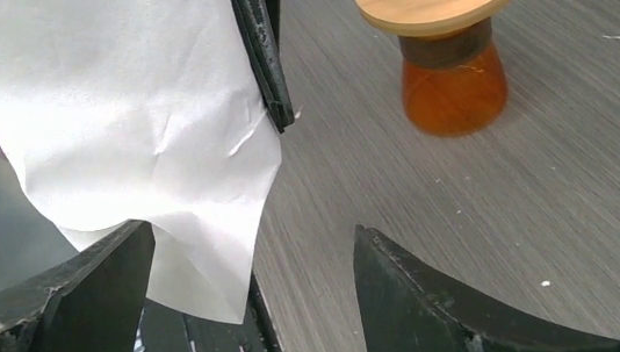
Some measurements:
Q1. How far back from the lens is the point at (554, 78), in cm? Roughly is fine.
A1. About 45 cm from the camera.

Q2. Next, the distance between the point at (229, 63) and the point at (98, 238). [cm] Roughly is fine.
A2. 6 cm or so.

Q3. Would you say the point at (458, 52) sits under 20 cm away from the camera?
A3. No.

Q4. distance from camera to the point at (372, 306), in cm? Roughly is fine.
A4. 13 cm or so.

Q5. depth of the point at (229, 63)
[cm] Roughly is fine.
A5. That's 15 cm.

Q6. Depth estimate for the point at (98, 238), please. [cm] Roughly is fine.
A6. Close to 13 cm.

